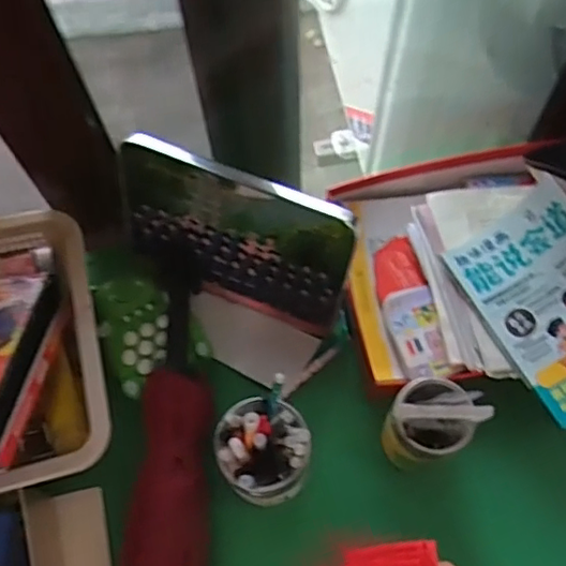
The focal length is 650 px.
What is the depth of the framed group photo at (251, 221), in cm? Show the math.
Endpoints: (122, 193), (347, 276)
Real size ≈ 24.7 cm
Apparent size = sqrt((347 - 122)^2 + (276 - 193)^2) = 240 px
Distance from the camera = focal length * real size / apparent size = 650 * 24.7 / 240 = 66.9 cm
